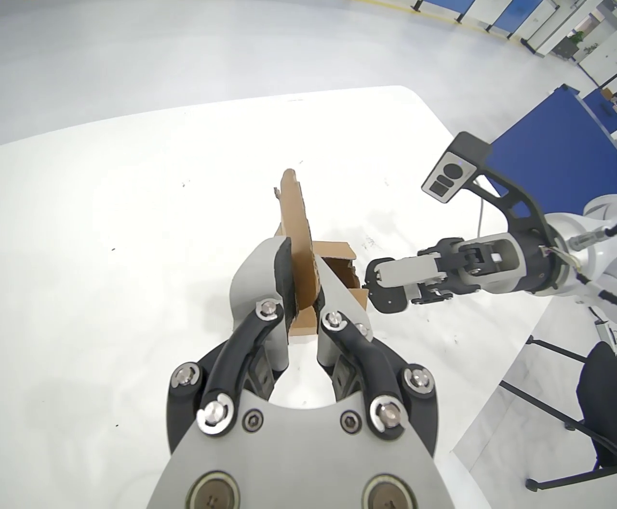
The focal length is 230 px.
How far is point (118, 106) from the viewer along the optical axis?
41.95 inches

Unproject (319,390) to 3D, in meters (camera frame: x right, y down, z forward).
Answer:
(0.021, 0.144, 0.253)

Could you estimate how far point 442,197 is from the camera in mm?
245

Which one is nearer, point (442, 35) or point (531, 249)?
point (531, 249)

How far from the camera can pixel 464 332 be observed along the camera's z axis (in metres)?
0.34

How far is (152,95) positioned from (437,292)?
157.3cm

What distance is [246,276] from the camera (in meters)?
0.11

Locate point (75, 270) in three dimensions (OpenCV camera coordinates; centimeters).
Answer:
(-22.7, 1.0, 22.0)

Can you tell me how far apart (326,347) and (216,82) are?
1715 millimetres

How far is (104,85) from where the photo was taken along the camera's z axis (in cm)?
107.2

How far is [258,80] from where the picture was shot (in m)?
1.44

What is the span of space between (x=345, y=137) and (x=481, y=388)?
0.46 meters

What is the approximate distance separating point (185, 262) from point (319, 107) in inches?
14.74

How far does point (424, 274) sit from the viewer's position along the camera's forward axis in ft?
0.63

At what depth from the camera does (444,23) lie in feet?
10.33

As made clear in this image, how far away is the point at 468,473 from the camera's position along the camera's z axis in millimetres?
608

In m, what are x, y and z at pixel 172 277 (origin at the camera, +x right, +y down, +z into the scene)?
(-0.139, 0.019, 0.247)

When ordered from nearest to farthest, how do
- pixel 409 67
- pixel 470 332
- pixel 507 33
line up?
1. pixel 470 332
2. pixel 409 67
3. pixel 507 33

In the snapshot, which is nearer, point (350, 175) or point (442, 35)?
point (350, 175)

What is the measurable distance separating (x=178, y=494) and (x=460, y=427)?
0.38 meters

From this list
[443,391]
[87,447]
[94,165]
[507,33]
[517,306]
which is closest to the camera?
[87,447]

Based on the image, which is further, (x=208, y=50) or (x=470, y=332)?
(x=208, y=50)

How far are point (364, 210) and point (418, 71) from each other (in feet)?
9.45
